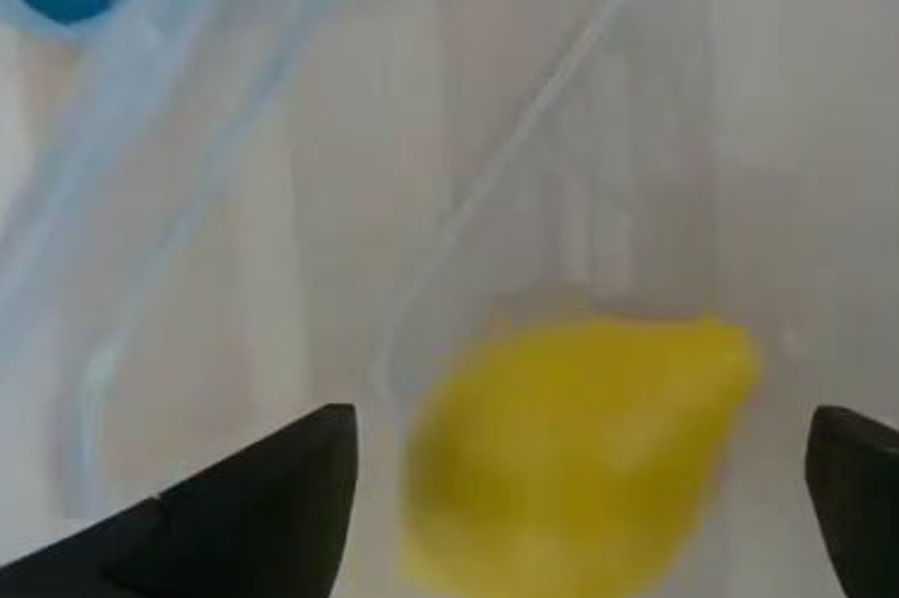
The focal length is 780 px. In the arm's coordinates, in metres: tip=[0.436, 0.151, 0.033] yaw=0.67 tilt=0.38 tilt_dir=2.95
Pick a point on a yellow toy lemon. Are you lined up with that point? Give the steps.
Yellow toy lemon: at (566, 445)
Spot straight below the gripper: (602, 423)
Error right in the image: about -0.005 m
Error up in the image: about -0.003 m
Image right, in the arm's axes = (cos(yaw), sin(yaw)) = (cos(0.67), sin(0.67)) = (0.784, 0.621)
Image up, in the arm's axes = (-sin(yaw), cos(yaw)) = (-0.621, 0.784)
Move = error right * image right + error up * image up = -0.005 * (0.784, 0.621) + (-0.003) * (-0.621, 0.784) = (-0.002, -0.005) m
New position = tip + move = (0.436, 0.151) + (-0.002, -0.005) = (0.434, 0.146) m
Length of the move = sqrt((-0.002)^2 + (-0.005)^2) = 0.005 m
Lined up (within 0.02 m)? 0.005 < 0.02, so yes
